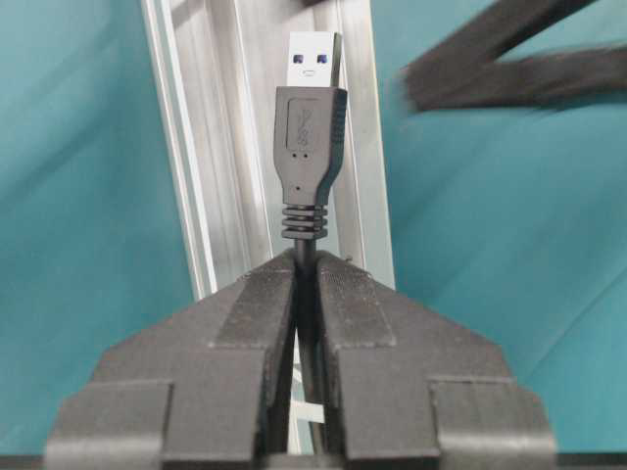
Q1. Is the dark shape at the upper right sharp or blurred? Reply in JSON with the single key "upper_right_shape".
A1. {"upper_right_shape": "blurred"}

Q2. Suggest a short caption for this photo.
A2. Black USB cable held by a gripper

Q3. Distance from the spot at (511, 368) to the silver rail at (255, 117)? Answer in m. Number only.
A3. 0.170

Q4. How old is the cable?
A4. The photo doesn't show how old the cable is, so I can't tell.

